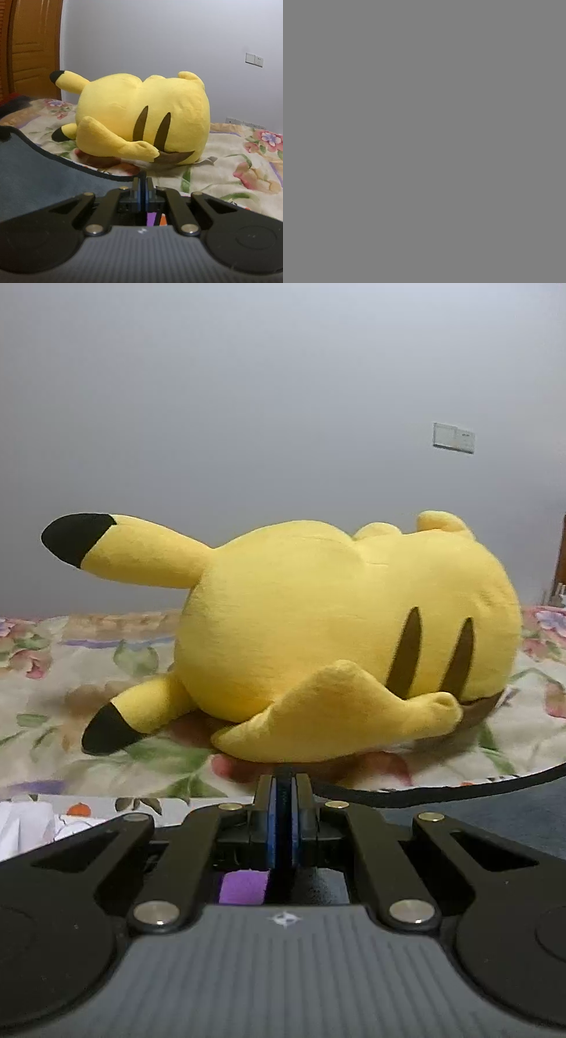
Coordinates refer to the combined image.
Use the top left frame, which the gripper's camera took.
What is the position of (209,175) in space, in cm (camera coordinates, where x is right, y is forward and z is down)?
(17.8, 39.2, 9.0)

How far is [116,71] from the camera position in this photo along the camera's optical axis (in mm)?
1474

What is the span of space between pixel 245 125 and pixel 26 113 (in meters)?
1.662

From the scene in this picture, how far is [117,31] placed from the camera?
128.4 centimetres

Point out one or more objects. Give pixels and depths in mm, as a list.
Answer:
- plush (142, 122): 387 mm
- bed (240, 185): 353 mm

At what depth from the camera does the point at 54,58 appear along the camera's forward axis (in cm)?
147.4

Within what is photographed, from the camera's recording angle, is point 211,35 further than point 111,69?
No

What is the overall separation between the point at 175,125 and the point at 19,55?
1582 mm

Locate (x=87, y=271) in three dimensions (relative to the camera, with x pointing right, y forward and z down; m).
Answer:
(-0.016, 0.033, 0.037)

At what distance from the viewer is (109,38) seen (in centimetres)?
133.8

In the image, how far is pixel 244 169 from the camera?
0.410 m

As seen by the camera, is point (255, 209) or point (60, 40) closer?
point (255, 209)

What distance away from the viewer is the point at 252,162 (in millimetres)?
442

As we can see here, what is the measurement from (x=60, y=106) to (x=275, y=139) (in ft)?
3.558

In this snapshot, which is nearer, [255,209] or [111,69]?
[255,209]

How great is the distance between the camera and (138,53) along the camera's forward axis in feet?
4.378

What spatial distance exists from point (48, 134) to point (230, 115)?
1.399 m

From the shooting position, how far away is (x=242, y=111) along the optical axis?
1.243 meters
